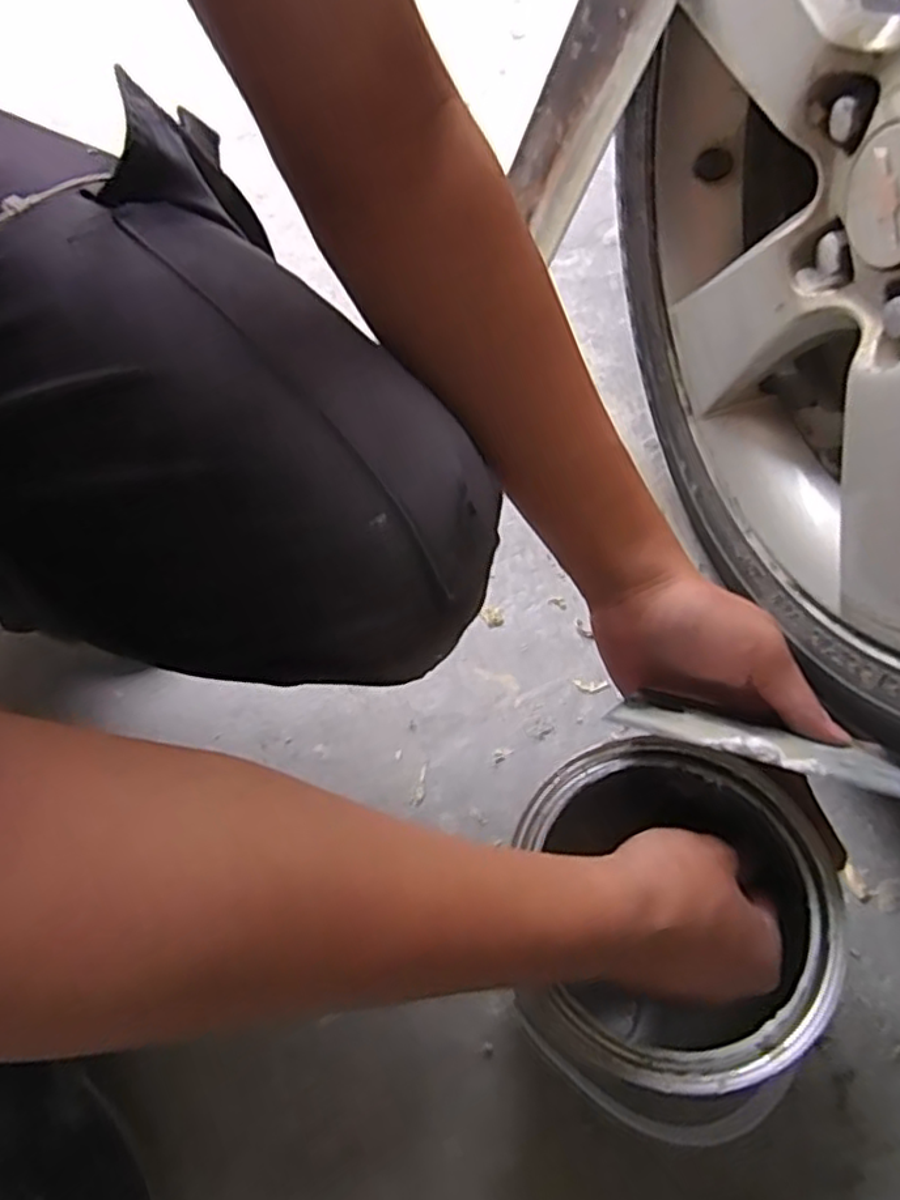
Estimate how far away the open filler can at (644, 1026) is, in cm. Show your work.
Opposite edges: (677, 742), (677, 1096)
True size ≈ 19.1 cm
Size in the image = 1096 - 742 = 354 px
Focal length ≈ 780 px
Depth = focal length × true size / size in the image = 780 × 19.1 / 354 = 42.1 cm
